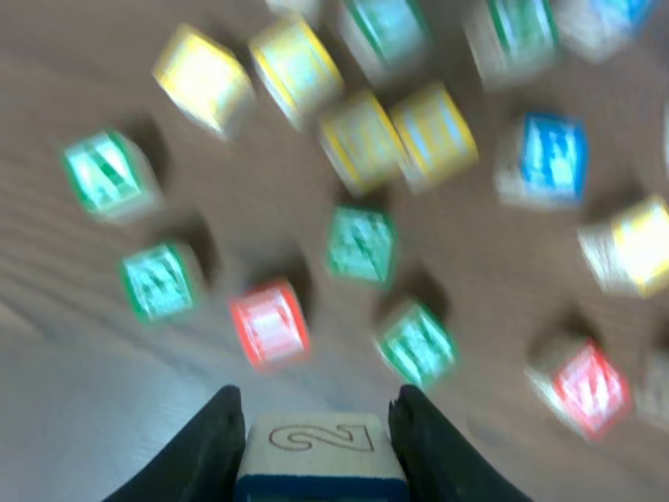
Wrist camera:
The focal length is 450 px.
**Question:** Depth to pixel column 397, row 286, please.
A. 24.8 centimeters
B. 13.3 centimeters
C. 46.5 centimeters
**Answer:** A. 24.8 centimeters

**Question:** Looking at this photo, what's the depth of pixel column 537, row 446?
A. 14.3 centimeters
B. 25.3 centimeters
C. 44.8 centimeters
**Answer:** B. 25.3 centimeters

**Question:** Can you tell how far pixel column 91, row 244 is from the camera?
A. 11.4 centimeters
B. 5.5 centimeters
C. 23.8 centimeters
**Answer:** C. 23.8 centimeters

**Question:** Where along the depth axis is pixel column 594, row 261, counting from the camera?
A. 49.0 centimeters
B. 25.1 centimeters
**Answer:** B. 25.1 centimeters

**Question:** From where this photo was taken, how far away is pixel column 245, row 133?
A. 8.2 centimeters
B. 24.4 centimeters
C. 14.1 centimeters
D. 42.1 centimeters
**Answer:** B. 24.4 centimeters

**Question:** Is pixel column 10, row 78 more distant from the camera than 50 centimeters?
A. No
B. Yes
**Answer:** A. No

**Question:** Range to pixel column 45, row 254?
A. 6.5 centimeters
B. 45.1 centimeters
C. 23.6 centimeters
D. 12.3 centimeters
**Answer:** C. 23.6 centimeters

